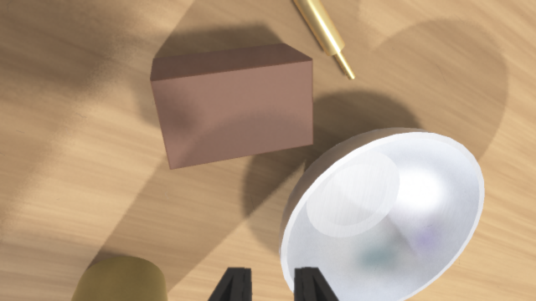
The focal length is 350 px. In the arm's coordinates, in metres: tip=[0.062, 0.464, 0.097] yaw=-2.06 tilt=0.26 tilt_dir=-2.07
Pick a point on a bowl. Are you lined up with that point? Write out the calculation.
Bowl: at (383, 213)
Where the gripper would land: (229, 158)
Offset right in the image ~ 0.100 m
Offset up in the image ~ -0.070 m
Image right, in the arm's axes = (cos(yaw), sin(yaw)) = (cos(-2.06), sin(-2.06)) = (-0.470, -0.883)
Image up, in the arm's axes = (-sin(yaw), cos(yaw)) = (0.883, -0.470)
Move = offset right * image right + offset up * image up = 0.100 * (-0.470, -0.883) + (-0.070) * (0.883, -0.470) = (-0.109, -0.055) m
New position = tip + move = (0.062, 0.464) + (-0.109, -0.055) = (-0.047, 0.409) m
Length of the move = sqrt((-0.109)**2 + (-0.055)**2) = 0.122 m
Lined up (within 0.02 m)? 0.122 >= 0.02, so no
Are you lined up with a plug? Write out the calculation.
Plug: at (325, 32)
Where the gripper would land: (229, 158)
Offset right in the image ~ 0.049 m
Offset up in the image ~ 0.043 m
Image right, in the arm's axes = (cos(yaw), sin(yaw)) = (cos(-2.06), sin(-2.06)) = (-0.470, -0.883)
Image up, in the arm's axes = (-sin(yaw), cos(yaw)) = (0.883, -0.470)
Move = offset right * image right + offset up * image up = 0.049 * (-0.470, -0.883) + 0.043 * (0.883, -0.470) = (0.015, -0.063) m
New position = tip + move = (0.062, 0.464) + (0.015, -0.063) = (0.077, 0.401) m
Length of the move = sqrt(0.015**2 + (-0.063)**2) = 0.065 m
Lined up (within 0.02 m)? 0.065 >= 0.02, so no
